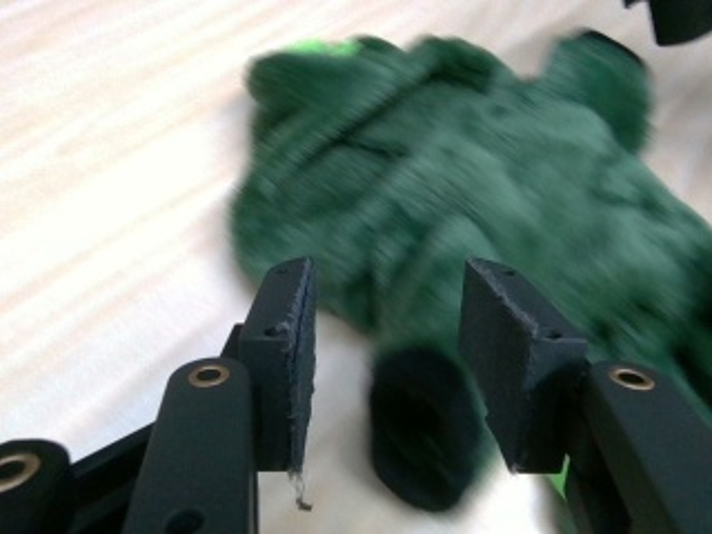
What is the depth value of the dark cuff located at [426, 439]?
5.1 in.
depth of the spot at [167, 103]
8.3 in.
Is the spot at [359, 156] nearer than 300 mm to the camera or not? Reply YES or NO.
YES.
